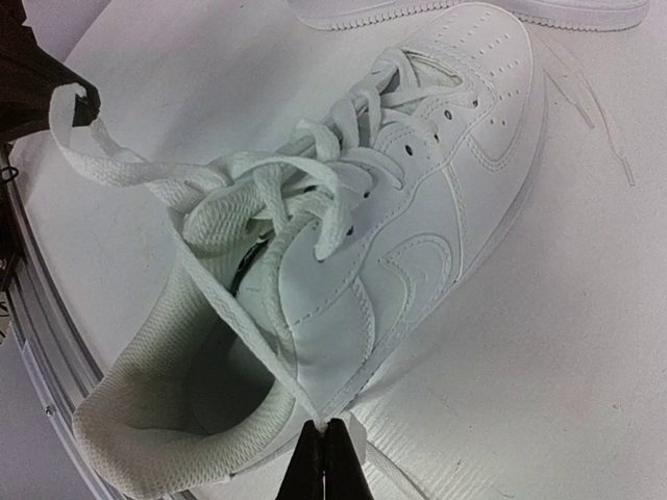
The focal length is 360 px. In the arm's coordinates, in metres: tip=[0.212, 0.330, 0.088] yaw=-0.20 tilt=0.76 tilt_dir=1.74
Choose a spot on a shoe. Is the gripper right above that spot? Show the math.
Shoe: pixel (320, 245)
Going straight down, the gripper lands at: (386, 386)
Error right in the picture: about 0.001 m
Error up in the picture: about 0.050 m
Picture right, in the arm's axes = (cos(yaw), sin(yaw)) = (cos(-0.20), sin(-0.20)) = (0.980, -0.199)
Picture up, in the arm's axes = (-sin(yaw), cos(yaw)) = (0.199, 0.980)
Move = error right * picture right + error up * picture up = 0.001 * (0.980, -0.199) + 0.050 * (0.199, 0.980) = (0.011, 0.049) m
Target = tip + move = (0.212, 0.330) + (0.011, 0.049) = (0.223, 0.379) m
Length of the move = sqrt(0.011^2 + 0.049^2) = 0.050 m
Lined up (within 0.02 m)? 0.050 >= 0.02, so no
